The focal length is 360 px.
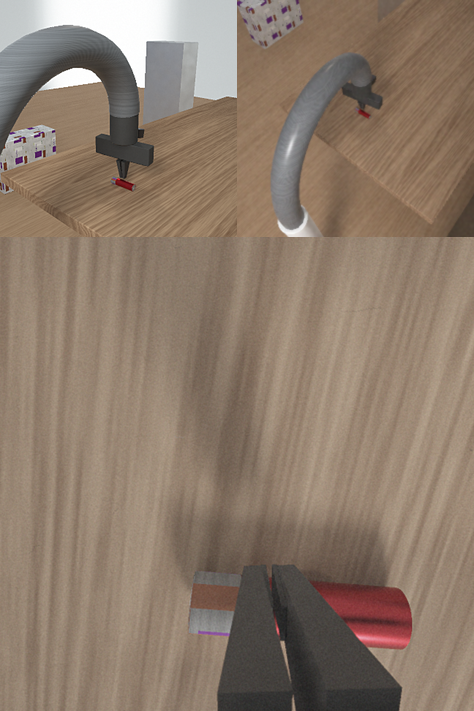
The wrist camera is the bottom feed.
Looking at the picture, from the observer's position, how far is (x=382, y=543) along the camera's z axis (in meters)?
0.117

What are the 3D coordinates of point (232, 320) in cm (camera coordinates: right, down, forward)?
(-0.1, -4.3, 10.0)

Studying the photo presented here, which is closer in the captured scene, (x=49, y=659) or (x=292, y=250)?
(x=292, y=250)

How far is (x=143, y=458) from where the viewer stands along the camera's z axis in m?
0.109

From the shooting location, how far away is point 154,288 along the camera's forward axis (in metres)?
0.097

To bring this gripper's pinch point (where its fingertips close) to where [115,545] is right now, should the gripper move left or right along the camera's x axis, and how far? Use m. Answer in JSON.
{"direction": "left", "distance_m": 0.048}

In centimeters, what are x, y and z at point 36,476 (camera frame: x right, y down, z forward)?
(-6.1, 0.1, 11.0)

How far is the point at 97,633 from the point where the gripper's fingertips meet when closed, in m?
0.066

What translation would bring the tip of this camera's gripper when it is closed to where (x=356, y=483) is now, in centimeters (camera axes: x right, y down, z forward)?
(2.8, -2.7, 1.1)

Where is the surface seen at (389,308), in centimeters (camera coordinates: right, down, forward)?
(4.2, -4.6, 10.0)

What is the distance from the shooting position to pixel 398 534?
0.381 ft

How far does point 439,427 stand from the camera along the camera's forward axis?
0.108 metres

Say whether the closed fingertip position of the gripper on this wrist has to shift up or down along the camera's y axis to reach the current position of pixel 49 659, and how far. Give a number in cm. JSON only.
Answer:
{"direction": "down", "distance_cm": 3.5}

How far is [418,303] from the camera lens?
99 mm

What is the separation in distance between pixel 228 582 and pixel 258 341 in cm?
7.0

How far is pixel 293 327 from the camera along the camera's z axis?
3.95 inches

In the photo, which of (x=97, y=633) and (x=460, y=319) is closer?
(x=460, y=319)

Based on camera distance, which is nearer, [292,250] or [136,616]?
[292,250]

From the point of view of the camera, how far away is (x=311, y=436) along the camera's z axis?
108mm

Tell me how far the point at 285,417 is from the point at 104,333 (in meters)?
0.056

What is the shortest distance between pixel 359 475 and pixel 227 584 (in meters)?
0.052

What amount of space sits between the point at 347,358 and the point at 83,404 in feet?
0.254

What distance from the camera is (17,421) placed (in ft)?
0.346

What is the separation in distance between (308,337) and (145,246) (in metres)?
0.050

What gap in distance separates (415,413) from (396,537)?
0.039 meters
